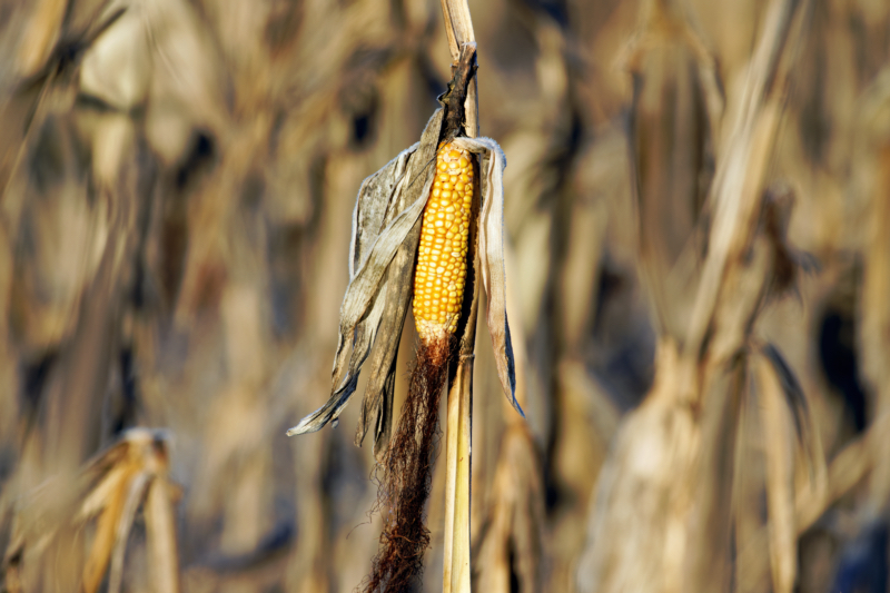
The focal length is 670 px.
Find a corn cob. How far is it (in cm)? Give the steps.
Location: (443, 245)
Opposite edges: (432, 338), (456, 147)
Span in the image = sqrt((456 - 432)^2 + (338 - 147)^2) = 193 px
Physical span ≈ 15.2 cm
Depth = focal length * physical span / span in the image = 670 * 15.2 / 193 = 52.8 cm
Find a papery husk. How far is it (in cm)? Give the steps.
Location: (374, 279)
Opposite edges: (357, 440), (441, 109)
Span in the image = sqrt((441 - 357)^2 + (440 - 109)^2) = 341 px
Physical span ≈ 27.9 cm
Depth = focal length * physical span / span in the image = 670 * 27.9 / 341 = 54.8 cm
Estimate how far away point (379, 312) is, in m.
0.551
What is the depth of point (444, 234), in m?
0.524
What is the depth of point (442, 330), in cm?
52.9
